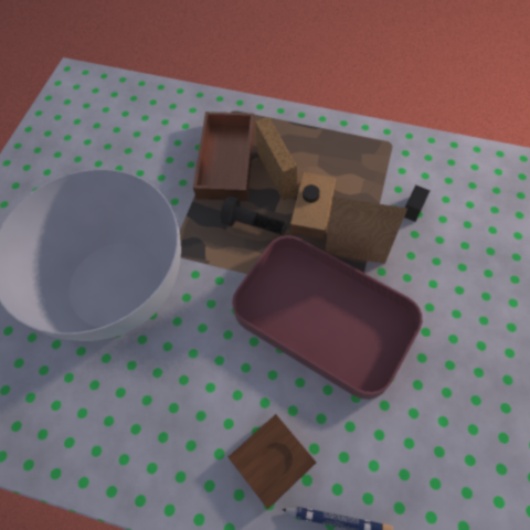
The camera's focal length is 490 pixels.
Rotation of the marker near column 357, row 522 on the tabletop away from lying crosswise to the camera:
11 degrees
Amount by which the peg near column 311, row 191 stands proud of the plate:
1.0 centimeters
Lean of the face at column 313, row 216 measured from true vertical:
90 degrees
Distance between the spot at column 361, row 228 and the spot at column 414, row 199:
11.9 centimeters
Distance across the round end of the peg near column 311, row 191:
2.3 centimeters
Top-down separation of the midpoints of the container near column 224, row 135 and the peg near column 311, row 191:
14.2 centimeters
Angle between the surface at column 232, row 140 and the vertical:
90 degrees
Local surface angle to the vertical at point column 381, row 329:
90 degrees
